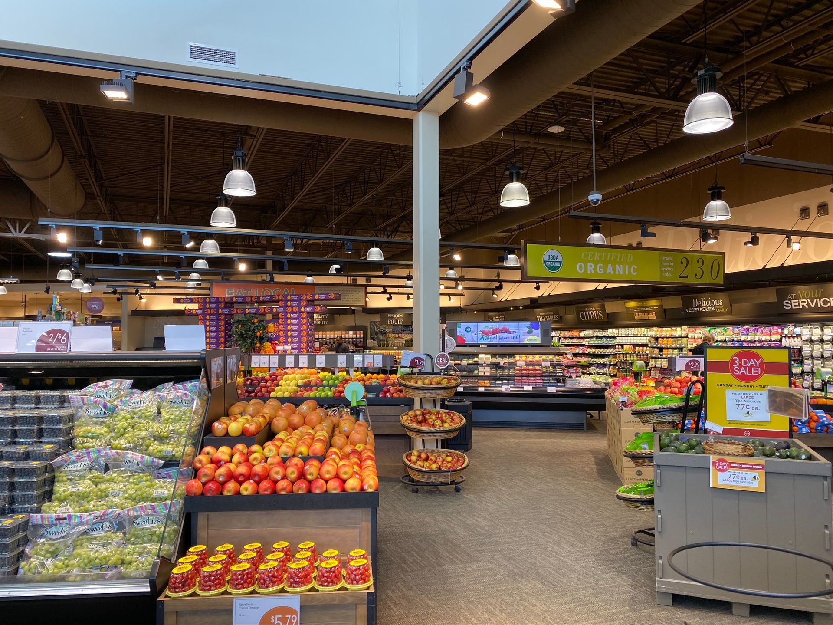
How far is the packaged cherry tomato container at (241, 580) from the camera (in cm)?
243.9
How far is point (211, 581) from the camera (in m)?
2.46
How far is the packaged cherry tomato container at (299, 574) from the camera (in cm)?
246.5
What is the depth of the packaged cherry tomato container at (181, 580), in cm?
242.4
